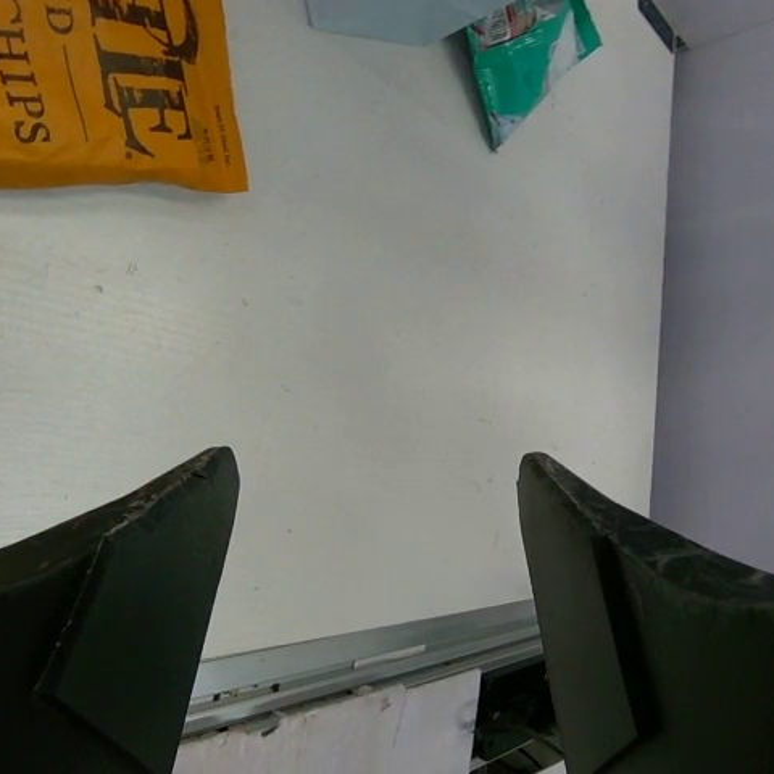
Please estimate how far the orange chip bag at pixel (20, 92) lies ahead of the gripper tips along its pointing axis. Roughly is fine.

About 0.16 m.

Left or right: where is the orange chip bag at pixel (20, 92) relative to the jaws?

Left, no doubt.

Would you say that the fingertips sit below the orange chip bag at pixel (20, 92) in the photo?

Yes.

